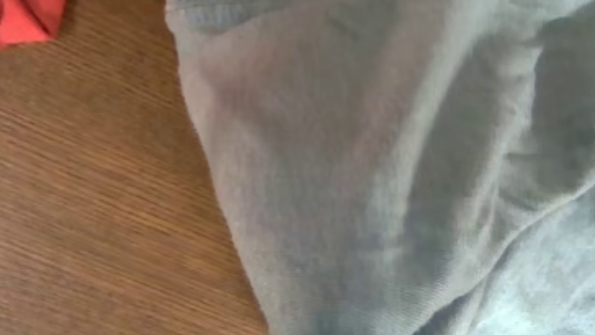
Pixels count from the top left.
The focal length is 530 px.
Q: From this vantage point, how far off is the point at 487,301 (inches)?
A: about 7.9 in
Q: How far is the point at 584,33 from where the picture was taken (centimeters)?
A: about 20.5 cm
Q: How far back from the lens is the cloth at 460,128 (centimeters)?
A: about 18.9 cm
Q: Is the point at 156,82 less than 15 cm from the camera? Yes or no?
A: no
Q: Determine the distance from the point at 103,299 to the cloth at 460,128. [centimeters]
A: about 14.8 cm
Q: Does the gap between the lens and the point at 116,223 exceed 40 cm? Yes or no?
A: no
